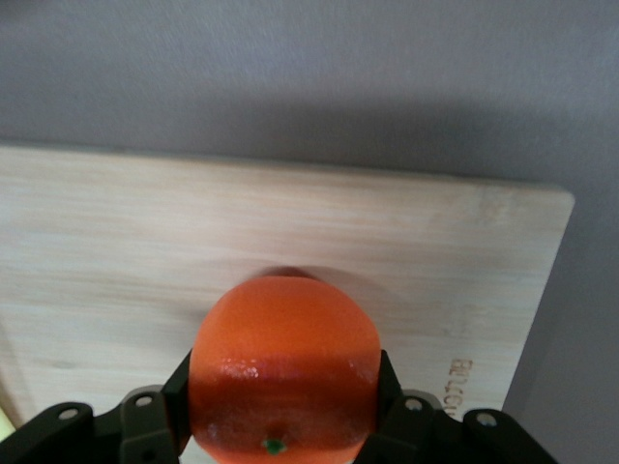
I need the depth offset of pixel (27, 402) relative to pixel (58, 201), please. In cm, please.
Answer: 4.1 centimetres more distance.
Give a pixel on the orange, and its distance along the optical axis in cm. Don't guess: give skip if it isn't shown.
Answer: (285, 371), 11.7 centimetres
